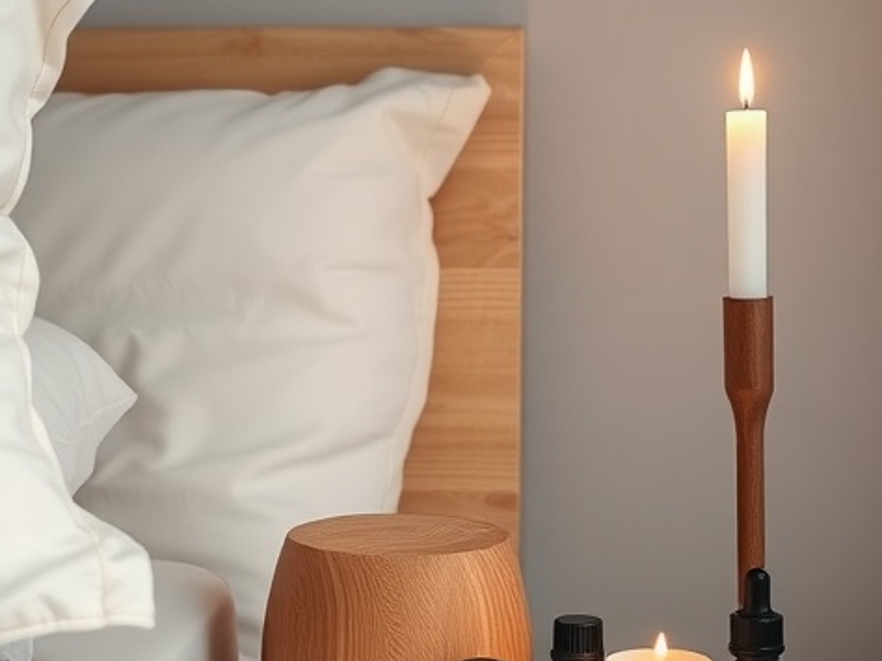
The distance between the lens and the spot at pixel column 706, row 108 is 1.59 metres.
The camera depth at the wooden diffuser is 1.25 metres.
The direct distance between the round wooden lid @ column 397, row 533 and the white pillow @ column 252, row 306 works out to 0.20 metres.
